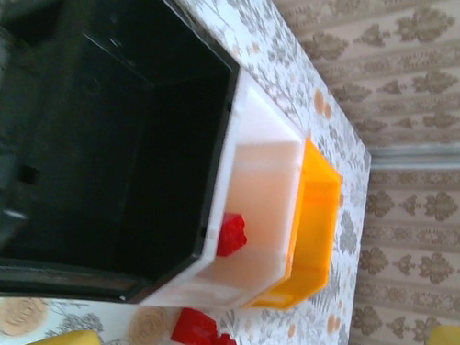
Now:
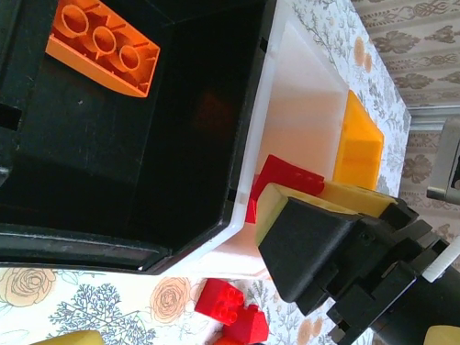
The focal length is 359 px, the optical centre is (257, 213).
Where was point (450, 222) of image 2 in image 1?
[411, 253]
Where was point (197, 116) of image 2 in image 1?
[174, 165]
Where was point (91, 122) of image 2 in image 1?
[81, 171]
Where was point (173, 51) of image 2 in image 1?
[152, 110]
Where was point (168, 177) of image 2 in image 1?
[148, 217]
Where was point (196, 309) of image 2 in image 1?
[172, 338]
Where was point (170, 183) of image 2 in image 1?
[149, 223]
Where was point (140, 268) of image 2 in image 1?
[123, 297]
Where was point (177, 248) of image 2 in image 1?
[156, 278]
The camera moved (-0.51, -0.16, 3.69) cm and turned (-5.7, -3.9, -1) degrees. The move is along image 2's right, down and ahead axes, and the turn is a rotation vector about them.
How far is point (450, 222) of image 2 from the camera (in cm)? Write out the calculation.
Same point in image 1: (411, 253)
Lens distortion: small
Corrected for the turn = (411, 253) rotated by (5.7, 3.9, 1) degrees = (439, 221)
Shift in x = 439 - 450 = -11 px
Pixels from centre = 439 - 257 = 182 px
Depth = (focal length * move right - pixels from centre * move ahead) / shift = (359 * (-0.51) - 182 * 3.69) / (-11) = (-183.09 - 671.58) / (-11) = -854.67 / (-11) = 77.7 cm
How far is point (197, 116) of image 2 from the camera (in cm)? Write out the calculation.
Same point in image 1: (174, 165)
Lens distortion: small
Corrected for the turn = (174, 165) rotated by (5.7, 3.9, 1) degrees = (199, 128)
Shift in y = 128 - 116 = 12 px
Pixels from centre = 128 - 213 = -85 px
Depth = (focal length * move down - pixels from centre * move ahead) / shift = (359 * (-0.16) - (-85) * 3.69) / 12 = (-57.44 - (-313.65)) / 12 = 256.21 / 12 = 21.4 cm
